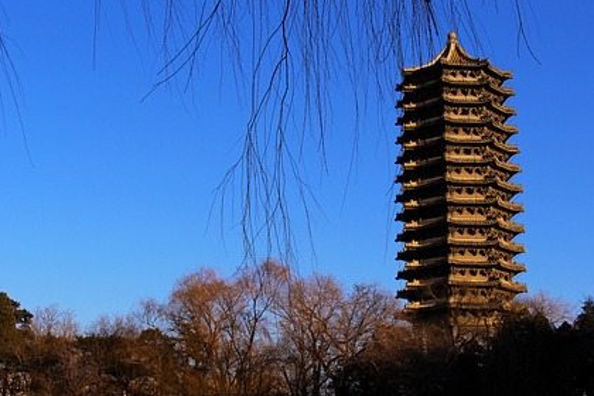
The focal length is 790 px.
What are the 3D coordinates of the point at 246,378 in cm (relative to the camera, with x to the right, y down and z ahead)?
(-213, 766, 3341)

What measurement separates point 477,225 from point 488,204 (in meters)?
1.44

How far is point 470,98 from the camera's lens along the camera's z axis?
147 ft

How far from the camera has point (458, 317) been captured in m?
36.0

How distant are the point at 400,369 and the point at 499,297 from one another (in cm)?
917

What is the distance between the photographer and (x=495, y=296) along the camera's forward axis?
1541 inches

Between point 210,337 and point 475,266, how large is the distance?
50.6 ft

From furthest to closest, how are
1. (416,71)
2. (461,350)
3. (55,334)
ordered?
1. (55,334)
2. (461,350)
3. (416,71)

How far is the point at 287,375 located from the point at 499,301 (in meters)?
10.3

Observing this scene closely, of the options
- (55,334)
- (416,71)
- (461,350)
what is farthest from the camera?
(55,334)

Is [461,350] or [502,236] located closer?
[461,350]

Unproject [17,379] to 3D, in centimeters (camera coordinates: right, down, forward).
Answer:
(-1388, 903, 3888)

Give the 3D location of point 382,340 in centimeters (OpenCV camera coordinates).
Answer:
(361, 599, 3333)

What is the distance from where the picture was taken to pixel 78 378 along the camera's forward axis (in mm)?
33296

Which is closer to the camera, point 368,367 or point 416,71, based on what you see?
point 416,71

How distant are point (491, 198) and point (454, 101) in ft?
18.9

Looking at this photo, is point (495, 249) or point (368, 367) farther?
point (495, 249)

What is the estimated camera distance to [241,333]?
33964mm

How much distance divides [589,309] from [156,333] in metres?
19.3

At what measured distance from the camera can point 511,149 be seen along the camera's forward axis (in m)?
46.2

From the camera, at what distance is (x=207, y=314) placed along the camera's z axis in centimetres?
3387

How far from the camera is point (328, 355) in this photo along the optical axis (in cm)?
3519

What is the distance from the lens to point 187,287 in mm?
34173
